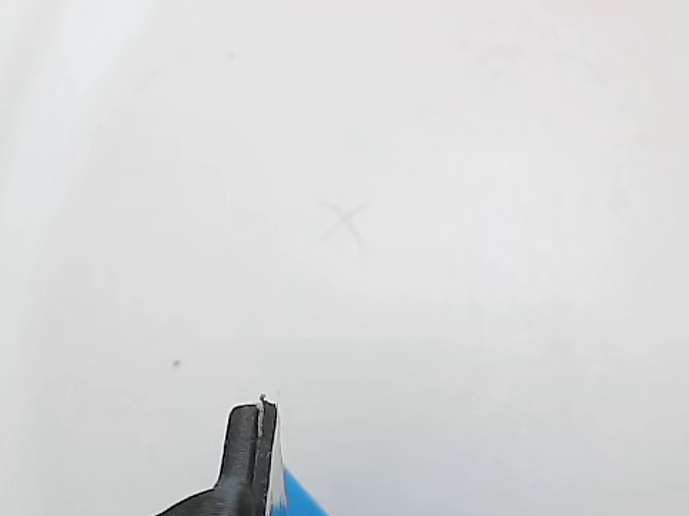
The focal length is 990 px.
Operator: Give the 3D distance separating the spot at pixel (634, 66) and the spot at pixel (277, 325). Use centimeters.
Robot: 12.4 cm
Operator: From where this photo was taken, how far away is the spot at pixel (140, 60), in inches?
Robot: 10.4 in
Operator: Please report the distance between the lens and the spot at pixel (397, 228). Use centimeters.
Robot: 24.2 cm
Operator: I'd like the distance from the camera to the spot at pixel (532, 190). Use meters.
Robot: 0.247 m
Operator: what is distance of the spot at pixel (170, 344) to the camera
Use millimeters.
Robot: 229 mm
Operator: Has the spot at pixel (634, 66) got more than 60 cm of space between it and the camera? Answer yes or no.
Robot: no
